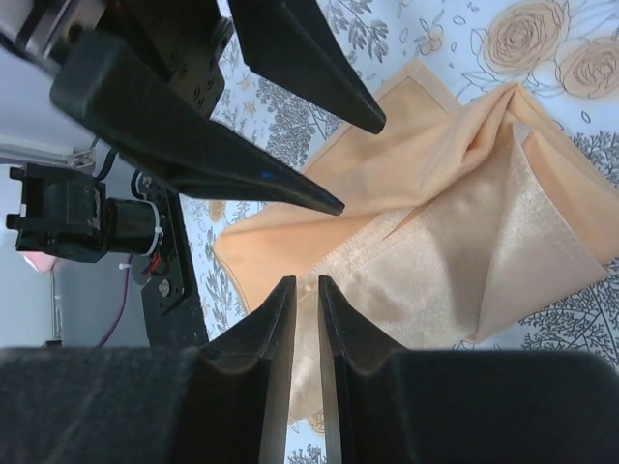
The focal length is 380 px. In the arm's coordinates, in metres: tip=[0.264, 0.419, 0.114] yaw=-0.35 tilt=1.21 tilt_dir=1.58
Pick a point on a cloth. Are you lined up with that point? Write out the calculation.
Cloth: at (478, 219)
Where the gripper would land if lowered vertically: (418, 292)
Offset right in the picture ≈ 0.037 m
Offset up in the picture ≈ 0.037 m
Picture right, in the arm's axes = (cos(yaw), sin(yaw)) = (cos(-0.35), sin(-0.35)) = (0.939, -0.343)
Picture up, in the arm's axes = (-sin(yaw), cos(yaw)) = (0.343, 0.939)
Move = offset right · picture right + offset up · picture up = 0.037 · (0.939, -0.343) + 0.037 · (0.343, 0.939) = (0.047, 0.022) m
New position = tip + move = (0.264, 0.419) + (0.047, 0.022) = (0.311, 0.441) m
Length of the move = √(0.047² + 0.022²) = 0.052 m
Lined up (within 0.02 m)? 0.052 ≥ 0.02, so no
